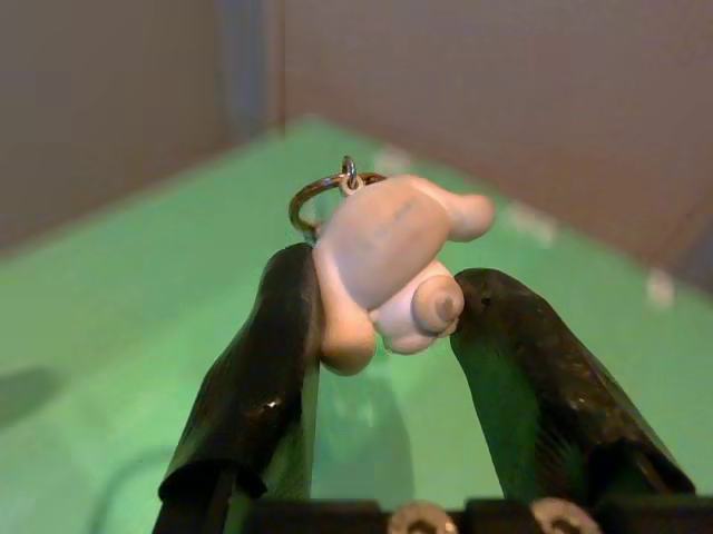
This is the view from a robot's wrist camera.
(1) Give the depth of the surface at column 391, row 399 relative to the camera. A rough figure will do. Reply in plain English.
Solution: The distance from the camera to the surface at column 391, row 399 is 27 cm.
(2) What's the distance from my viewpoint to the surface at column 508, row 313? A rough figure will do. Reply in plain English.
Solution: Along the camera's viewing axis, the surface at column 508, row 313 is 8 cm out.
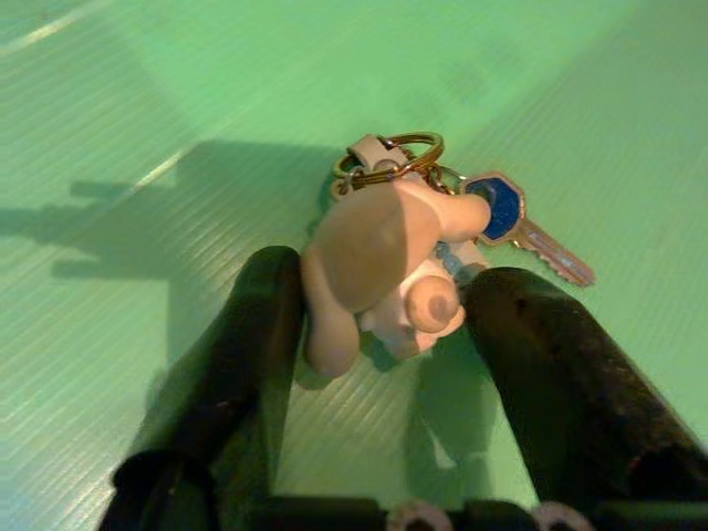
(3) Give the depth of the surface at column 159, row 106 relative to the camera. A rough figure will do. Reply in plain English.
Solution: The distance from the camera to the surface at column 159, row 106 is 12 cm.
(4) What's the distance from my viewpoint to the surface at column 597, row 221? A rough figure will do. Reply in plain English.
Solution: Along the camera's viewing axis, the surface at column 597, row 221 is 14 cm out.
